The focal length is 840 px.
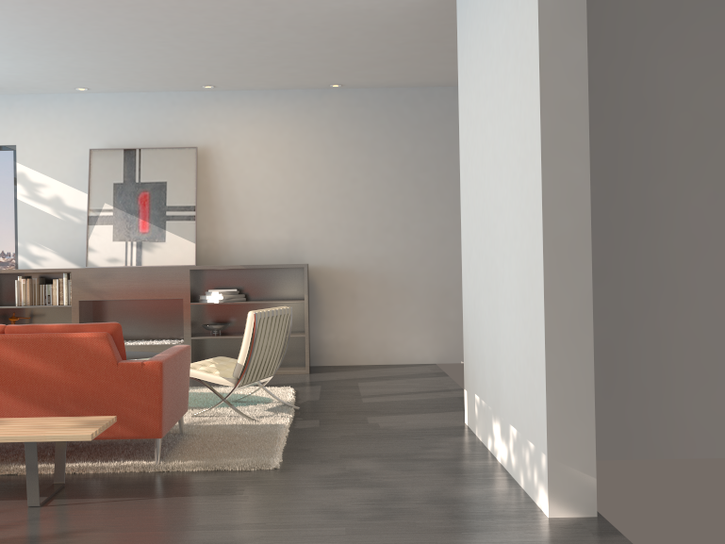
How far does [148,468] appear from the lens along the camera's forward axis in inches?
186

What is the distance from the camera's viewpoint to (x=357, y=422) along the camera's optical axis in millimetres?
6101

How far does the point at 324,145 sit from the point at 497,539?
21.5ft

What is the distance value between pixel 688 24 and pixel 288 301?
5.06m

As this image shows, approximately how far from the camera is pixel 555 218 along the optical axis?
150 inches

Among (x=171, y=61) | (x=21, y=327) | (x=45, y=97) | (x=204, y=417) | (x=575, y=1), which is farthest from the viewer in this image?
(x=45, y=97)

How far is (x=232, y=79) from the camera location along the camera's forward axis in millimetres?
8854

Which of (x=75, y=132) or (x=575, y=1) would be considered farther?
(x=75, y=132)

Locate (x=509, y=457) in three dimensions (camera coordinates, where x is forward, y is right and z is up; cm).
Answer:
(460, 80, -101)

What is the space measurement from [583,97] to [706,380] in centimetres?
204

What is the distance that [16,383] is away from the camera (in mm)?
4611

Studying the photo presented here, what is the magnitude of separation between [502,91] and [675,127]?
3.59ft

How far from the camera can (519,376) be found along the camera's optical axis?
431 cm

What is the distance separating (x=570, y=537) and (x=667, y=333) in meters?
1.78

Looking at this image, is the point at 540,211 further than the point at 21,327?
No

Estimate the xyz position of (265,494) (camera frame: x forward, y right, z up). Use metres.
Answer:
(4.23, -0.49, -1.13)

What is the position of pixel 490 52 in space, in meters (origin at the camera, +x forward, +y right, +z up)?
(4.86, 0.74, 1.27)

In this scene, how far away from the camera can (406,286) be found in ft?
31.3

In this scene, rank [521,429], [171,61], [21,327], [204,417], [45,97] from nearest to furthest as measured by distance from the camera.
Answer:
[521,429], [21,327], [204,417], [171,61], [45,97]

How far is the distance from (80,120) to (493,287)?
20.4 feet

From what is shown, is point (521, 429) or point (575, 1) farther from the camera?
point (521, 429)

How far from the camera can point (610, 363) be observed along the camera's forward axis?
4883 mm

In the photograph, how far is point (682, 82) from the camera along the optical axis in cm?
488
